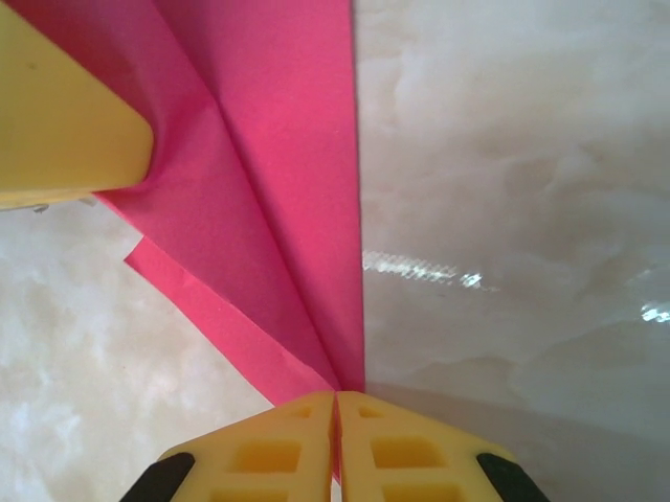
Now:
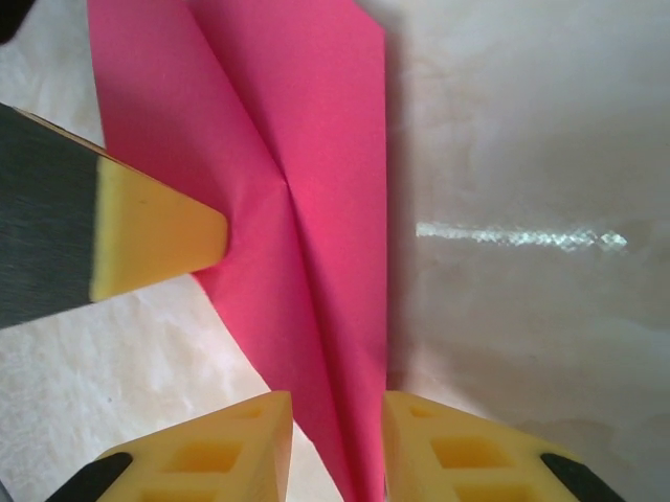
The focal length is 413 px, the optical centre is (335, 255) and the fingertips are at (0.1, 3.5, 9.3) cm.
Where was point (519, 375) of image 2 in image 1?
[428, 317]
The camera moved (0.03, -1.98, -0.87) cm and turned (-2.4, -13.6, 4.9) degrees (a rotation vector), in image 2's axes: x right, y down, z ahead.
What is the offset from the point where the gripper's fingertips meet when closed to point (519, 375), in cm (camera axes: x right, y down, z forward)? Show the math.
Same point in image 1: (428, 317)
Lens distortion: small
Without the rotation = (428, 317) rotated by (2.4, 13.6, -4.9) degrees = (543, 291)
Parallax in y = 291 - 375 = -84 px
Pixels from centre = 291 - 255 = 36 px
Depth = (focal length * move down - pixels from centre * move ahead) / parallax = (413 * (-1.98) - 36 * (-0.87)) / (-84) = (-817.74 - (-31.32)) / (-84) = -786.42 / (-84) = 9.4 cm
Right of the camera = (x - centre x) * depth / focal length = (519 - 335) * 9.4 / 413 = 4.2 cm
Down from the camera = (y - centre y) * depth / focal length = (375 - 255) * 9.4 / 413 = 2.7 cm
From the fingertips = (right, down, depth) - fingertips = (4.2, 2.7, 9.4) - (0.1, 3.5, 9.3) = (4.1, -0.8, 0.1) cm
Would the fingertips close on that exact spot? maybe
